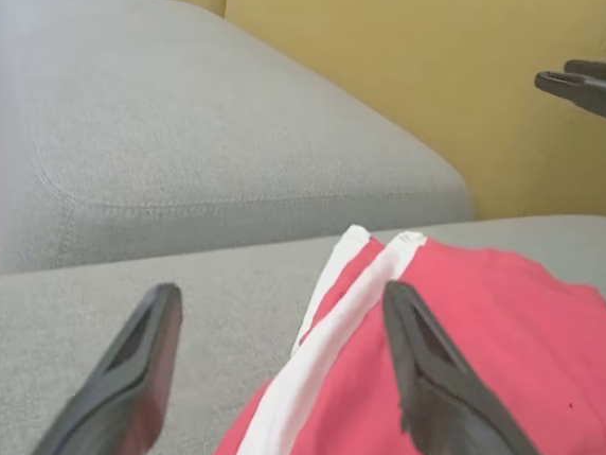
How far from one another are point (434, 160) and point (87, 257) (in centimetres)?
46.6

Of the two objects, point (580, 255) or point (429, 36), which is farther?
point (429, 36)

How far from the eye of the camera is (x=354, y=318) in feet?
0.835

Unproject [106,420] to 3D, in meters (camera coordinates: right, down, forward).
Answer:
(-0.028, 0.027, 0.070)

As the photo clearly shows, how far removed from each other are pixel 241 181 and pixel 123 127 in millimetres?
141

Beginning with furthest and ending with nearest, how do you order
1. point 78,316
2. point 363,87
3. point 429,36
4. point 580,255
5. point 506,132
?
1. point 363,87
2. point 429,36
3. point 506,132
4. point 580,255
5. point 78,316

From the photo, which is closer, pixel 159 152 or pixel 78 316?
pixel 78 316

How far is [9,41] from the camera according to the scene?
83.4 centimetres

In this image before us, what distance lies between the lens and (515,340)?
0.263m

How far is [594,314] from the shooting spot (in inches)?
10.94

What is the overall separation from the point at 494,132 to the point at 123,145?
49.4 cm

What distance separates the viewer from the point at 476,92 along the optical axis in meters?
0.752

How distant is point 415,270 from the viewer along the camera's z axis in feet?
1.080

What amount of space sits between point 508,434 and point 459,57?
785mm

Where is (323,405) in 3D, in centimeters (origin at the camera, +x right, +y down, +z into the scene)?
(0.8, 6.5, 18.7)

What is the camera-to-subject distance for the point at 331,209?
0.562 m

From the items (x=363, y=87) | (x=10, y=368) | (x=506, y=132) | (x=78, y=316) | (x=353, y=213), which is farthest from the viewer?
(x=363, y=87)

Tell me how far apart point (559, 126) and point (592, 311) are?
456 mm

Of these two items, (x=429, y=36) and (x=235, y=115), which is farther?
(x=429, y=36)

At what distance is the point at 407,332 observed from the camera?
0.292 ft

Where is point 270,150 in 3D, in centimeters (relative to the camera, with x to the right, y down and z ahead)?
(-3.6, -8.5, 57.6)

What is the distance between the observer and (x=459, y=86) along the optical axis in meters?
0.777

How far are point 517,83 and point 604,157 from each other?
0.155 meters
